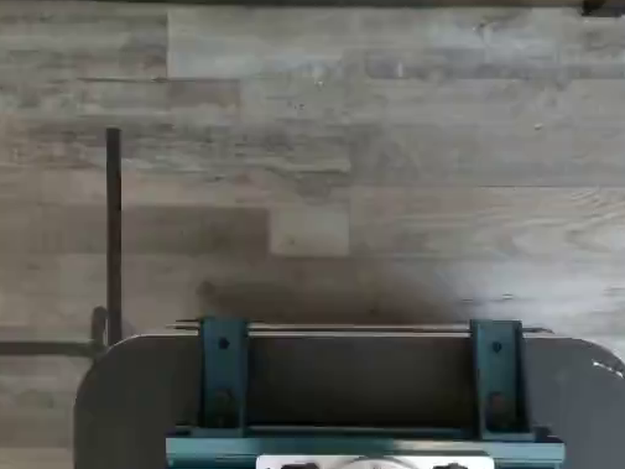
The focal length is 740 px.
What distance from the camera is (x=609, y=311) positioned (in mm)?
992

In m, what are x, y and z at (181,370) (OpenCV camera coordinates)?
(-0.117, 0.122, 0.669)

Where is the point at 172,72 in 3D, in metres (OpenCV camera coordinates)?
(-0.188, -0.217, 0.997)

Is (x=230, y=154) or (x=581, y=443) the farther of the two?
(x=230, y=154)

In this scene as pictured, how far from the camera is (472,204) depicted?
0.993m

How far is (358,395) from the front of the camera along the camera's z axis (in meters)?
0.662

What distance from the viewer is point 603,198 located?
991 millimetres

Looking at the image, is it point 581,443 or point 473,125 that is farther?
point 473,125

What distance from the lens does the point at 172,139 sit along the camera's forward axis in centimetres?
99.7

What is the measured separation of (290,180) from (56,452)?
0.478 meters

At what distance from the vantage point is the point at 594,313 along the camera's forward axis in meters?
0.993

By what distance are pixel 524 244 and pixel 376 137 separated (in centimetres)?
24.0

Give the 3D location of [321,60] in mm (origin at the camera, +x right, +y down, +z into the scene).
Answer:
(12, -233, 994)

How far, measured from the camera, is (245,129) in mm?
996

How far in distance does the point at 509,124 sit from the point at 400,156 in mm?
149

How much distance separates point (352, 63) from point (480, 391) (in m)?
0.519

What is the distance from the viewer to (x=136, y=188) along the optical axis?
3.279 feet

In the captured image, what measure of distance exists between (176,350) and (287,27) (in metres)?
0.510

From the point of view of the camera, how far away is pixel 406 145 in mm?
992

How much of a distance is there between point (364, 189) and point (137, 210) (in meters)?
0.305
